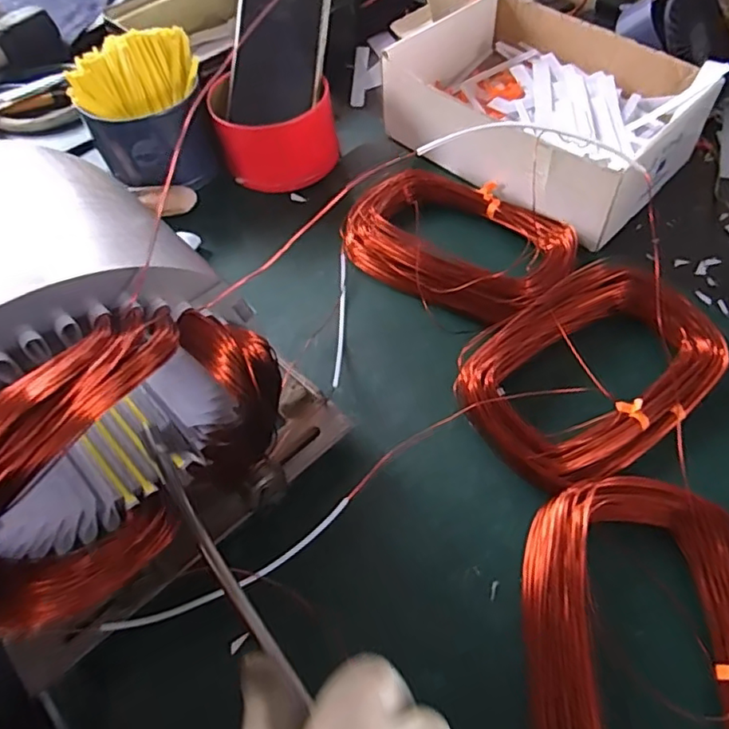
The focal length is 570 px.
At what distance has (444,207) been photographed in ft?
1.589

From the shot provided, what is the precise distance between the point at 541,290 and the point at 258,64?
0.313 m

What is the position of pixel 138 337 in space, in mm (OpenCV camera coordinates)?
(-74, -9, 201)

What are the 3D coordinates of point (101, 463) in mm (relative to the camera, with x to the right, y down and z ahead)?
(-119, 45, 284)

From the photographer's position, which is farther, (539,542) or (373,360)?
(373,360)

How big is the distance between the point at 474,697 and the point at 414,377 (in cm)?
19.3

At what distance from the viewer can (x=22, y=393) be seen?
187 mm

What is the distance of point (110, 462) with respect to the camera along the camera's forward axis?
287 mm

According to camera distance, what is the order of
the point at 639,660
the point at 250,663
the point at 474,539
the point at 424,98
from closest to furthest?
1. the point at 250,663
2. the point at 639,660
3. the point at 474,539
4. the point at 424,98

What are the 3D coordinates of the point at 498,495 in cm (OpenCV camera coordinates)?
(8.5, 8.1, 35.3)

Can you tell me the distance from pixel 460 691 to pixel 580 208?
34.1 centimetres

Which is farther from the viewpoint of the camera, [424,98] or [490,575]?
[424,98]

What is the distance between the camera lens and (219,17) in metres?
0.646

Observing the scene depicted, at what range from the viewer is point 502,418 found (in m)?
0.350

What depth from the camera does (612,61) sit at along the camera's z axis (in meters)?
0.504

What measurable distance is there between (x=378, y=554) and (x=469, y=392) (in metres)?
0.118

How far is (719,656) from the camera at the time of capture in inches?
11.04

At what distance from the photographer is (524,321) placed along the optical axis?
390 mm

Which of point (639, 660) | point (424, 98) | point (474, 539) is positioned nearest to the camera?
point (639, 660)

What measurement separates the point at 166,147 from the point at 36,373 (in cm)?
40.0

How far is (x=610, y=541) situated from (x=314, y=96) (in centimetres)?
41.1

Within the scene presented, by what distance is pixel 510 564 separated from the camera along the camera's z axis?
327 mm
